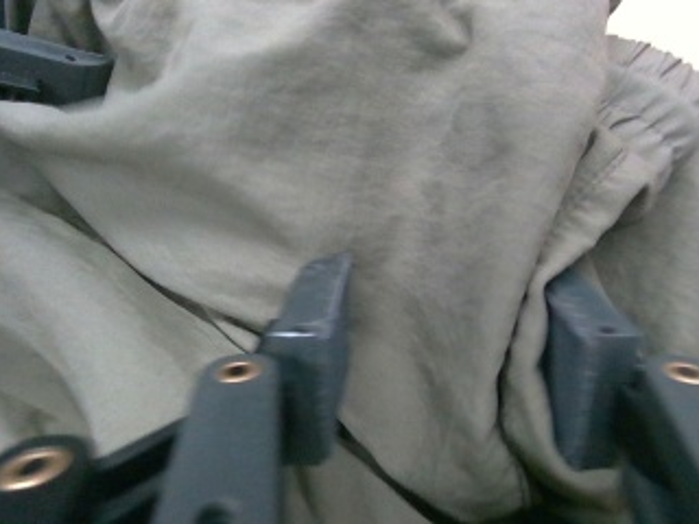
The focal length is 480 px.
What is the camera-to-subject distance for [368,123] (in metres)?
0.10

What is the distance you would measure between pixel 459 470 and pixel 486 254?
4.0 centimetres

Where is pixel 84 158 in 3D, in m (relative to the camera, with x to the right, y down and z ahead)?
(-0.066, -0.026, 0.125)

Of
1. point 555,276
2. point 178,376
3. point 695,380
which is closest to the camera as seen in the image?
point 695,380

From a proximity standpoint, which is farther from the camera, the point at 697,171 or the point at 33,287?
the point at 33,287

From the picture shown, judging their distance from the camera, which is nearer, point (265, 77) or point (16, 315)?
point (265, 77)

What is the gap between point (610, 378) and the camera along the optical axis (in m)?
0.07

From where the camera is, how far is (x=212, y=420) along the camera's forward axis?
0.06 meters

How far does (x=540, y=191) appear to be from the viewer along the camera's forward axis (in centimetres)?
8.2

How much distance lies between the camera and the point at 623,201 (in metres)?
0.08

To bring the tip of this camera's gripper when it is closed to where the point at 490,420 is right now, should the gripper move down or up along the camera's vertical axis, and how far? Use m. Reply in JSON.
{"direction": "down", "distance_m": 0.022}

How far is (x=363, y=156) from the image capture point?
0.10 metres

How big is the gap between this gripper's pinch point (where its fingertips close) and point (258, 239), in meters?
0.04

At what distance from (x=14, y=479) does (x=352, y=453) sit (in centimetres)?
5.6

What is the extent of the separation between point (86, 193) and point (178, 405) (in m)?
0.06

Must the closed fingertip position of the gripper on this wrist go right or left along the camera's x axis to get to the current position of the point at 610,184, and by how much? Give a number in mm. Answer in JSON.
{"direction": "right", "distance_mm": 29}

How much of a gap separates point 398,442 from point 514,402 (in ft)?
0.08

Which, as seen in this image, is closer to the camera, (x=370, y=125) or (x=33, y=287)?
(x=370, y=125)

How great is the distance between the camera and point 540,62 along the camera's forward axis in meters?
0.09

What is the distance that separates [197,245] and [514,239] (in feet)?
0.25

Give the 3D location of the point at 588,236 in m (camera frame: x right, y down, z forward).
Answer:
(0.044, -0.005, 0.084)

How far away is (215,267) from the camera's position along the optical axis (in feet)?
0.39

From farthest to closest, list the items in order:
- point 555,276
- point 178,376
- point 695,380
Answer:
point 178,376
point 555,276
point 695,380

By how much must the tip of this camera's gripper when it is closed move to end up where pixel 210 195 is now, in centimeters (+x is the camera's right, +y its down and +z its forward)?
(-5.1, -2.2, 0.4)

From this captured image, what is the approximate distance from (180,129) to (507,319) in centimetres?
8.3

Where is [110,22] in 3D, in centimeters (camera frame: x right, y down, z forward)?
(-7.2, -7.2, 14.9)

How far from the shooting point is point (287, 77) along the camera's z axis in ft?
0.33
